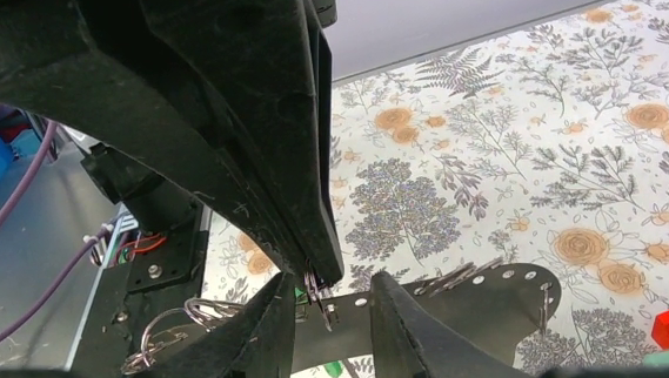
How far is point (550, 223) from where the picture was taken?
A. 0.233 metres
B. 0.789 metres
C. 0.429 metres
C.
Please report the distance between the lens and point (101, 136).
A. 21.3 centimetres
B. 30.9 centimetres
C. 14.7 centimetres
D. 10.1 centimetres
D.
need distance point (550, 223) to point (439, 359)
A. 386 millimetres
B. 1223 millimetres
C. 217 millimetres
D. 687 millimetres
A.
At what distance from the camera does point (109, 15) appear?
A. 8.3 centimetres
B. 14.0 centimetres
A.
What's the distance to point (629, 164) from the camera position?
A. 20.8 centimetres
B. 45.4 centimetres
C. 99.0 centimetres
B.
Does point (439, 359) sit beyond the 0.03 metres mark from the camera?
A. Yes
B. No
A.
